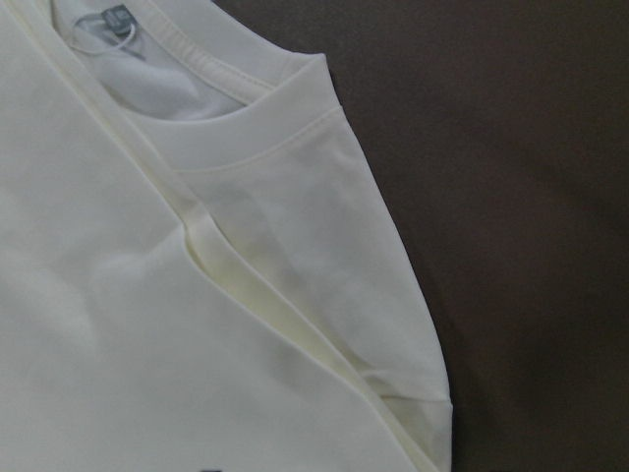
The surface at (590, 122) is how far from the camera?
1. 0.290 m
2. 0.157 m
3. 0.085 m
2
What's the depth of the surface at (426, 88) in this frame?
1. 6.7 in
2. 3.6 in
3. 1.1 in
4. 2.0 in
1
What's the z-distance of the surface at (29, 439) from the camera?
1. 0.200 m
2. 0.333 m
1
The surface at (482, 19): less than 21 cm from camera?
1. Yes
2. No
1
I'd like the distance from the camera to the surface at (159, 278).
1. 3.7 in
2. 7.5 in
2
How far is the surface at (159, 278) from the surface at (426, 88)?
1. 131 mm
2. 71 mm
1
